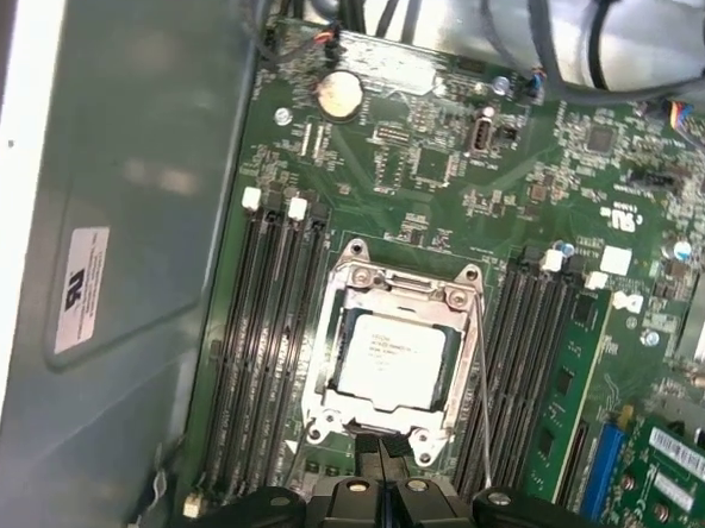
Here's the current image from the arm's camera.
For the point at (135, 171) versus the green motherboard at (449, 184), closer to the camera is the point at (135, 171).
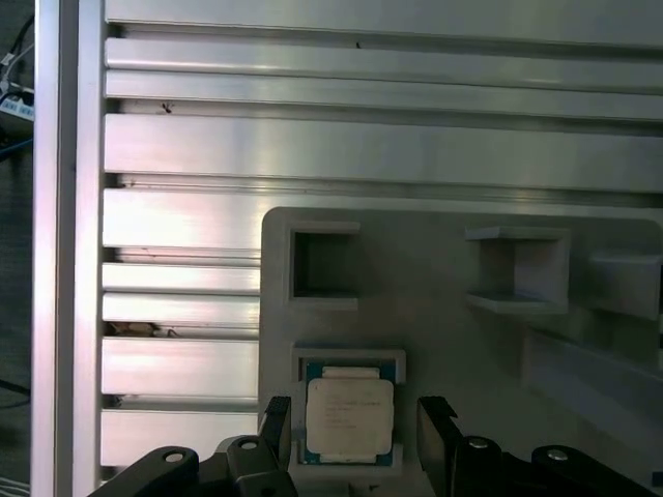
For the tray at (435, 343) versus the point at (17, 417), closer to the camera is the tray at (435, 343).
